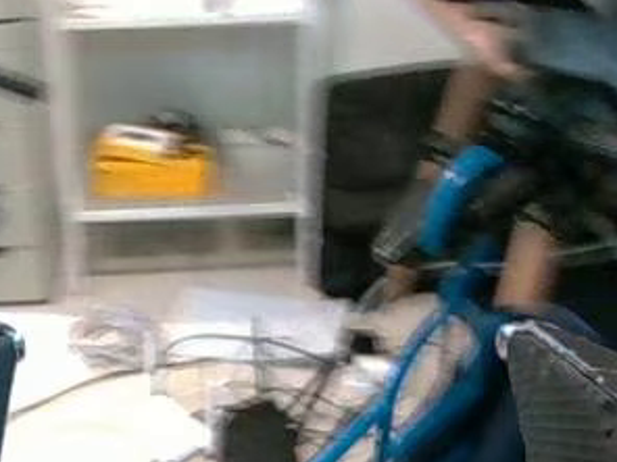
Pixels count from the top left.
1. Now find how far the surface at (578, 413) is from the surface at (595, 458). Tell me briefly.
Roughly 0.6 centimeters.
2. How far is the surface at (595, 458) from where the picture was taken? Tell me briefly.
Looks like 9.0 centimeters.
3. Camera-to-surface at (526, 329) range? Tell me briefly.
It's 11.7 centimeters away.
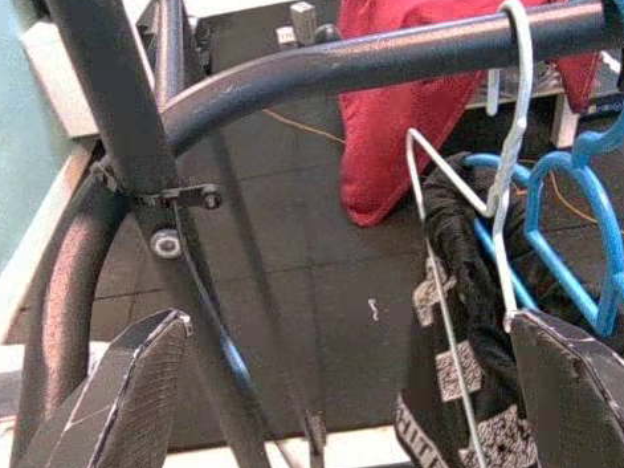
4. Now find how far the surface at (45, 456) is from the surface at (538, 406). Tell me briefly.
Roughly 8.2 centimeters.
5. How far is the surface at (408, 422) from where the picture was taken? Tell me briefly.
Looks like 55.3 centimeters.
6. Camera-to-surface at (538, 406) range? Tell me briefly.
It's 9.7 centimeters away.
